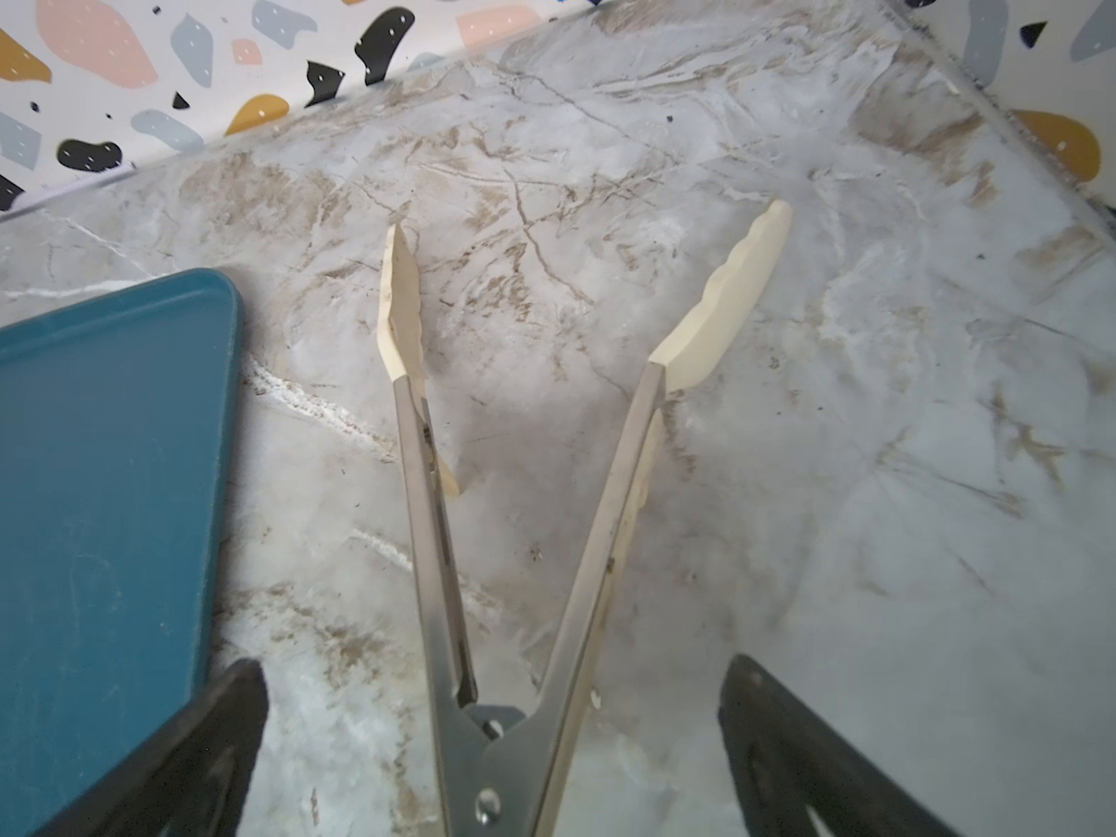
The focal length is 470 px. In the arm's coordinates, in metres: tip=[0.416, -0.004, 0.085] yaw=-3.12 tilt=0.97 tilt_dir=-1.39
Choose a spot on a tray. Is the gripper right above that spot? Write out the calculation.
Tray: pixel (14, 508)
Where the gripper would land: (542, 685)
Offset right in the image ≈ -0.253 m
Offset up in the image ≈ 0.068 m
Image right, in the arm's axes = (cos(yaw), sin(yaw)) = (cos(-3.12), sin(-3.12)) = (-1.000, -0.022)
Image up, in the arm's axes = (-sin(yaw), cos(yaw)) = (0.022, -1.000)
Move = offset right * image right + offset up * image up = -0.253 * (-1.000, -0.022) + 0.068 * (0.022, -1.000) = (0.254, -0.062) m
Goal = tip + move = (0.416, -0.004) + (0.254, -0.062) = (0.670, -0.066) m
Distance to move = sqrt(0.254^2 + (-0.062)^2) = 0.261 m
Lined up (within 0.02 m)? 0.261 >= 0.02, so no
